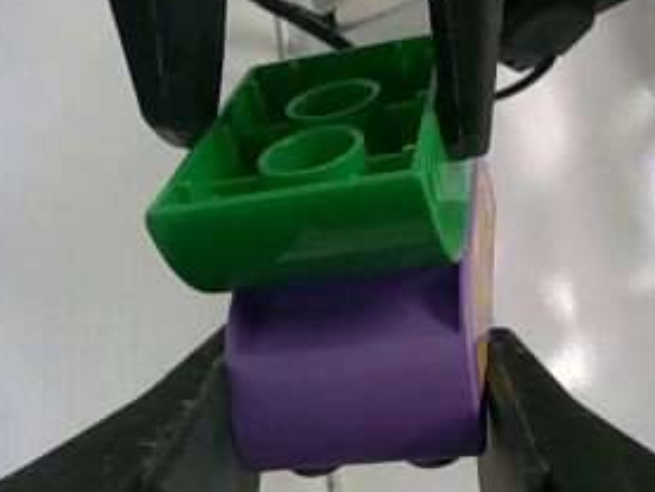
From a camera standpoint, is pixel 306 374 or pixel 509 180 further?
pixel 509 180

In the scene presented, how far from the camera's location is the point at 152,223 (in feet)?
0.347

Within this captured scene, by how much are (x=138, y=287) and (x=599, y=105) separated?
0.490 m

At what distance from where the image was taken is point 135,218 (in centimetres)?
35.6

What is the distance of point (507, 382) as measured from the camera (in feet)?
0.376

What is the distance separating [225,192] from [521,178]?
495mm

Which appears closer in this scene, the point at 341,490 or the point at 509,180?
the point at 341,490

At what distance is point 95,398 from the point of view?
322 millimetres

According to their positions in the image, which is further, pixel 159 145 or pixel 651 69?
pixel 651 69

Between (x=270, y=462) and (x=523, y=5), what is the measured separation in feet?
0.956

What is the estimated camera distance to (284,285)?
12.1 centimetres

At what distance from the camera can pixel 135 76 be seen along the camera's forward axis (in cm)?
11.4

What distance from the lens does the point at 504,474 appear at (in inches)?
4.00

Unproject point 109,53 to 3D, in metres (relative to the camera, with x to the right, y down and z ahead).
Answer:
(-0.084, -0.075, 0.368)

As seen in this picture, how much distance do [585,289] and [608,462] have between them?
1.794ft

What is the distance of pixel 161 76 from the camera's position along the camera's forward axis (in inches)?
4.45

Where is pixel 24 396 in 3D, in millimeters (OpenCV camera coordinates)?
(-95, 48, 304)
